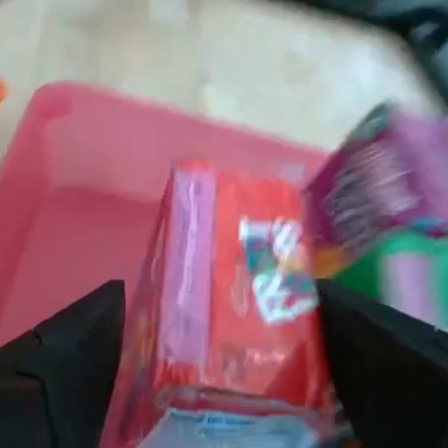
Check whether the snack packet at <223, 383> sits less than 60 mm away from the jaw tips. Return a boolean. True
